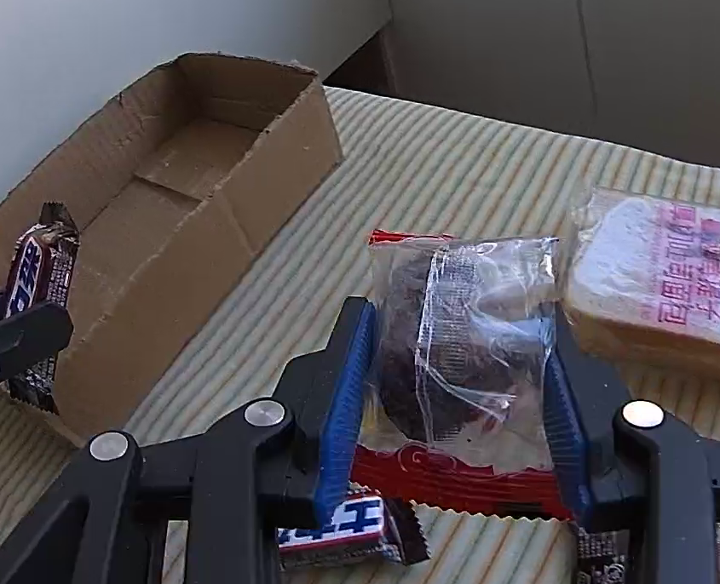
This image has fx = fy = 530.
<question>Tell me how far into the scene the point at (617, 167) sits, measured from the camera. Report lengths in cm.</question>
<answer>The point at (617, 167) lies at roughly 27.5 centimeters from the camera.</answer>
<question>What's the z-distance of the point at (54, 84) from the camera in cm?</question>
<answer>The z-distance from the camera to the point at (54, 84) is 36.7 centimeters.</answer>
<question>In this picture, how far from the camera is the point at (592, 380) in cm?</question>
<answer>Along the camera's viewing axis, the point at (592, 380) is 8.8 centimeters out.</answer>
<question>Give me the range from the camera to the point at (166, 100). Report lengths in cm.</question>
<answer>The distance from the camera to the point at (166, 100) is 38.3 centimeters.</answer>
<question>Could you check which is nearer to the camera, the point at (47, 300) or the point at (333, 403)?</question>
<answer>Of the point at (47, 300) and the point at (333, 403), the camera is closer to the point at (333, 403).</answer>
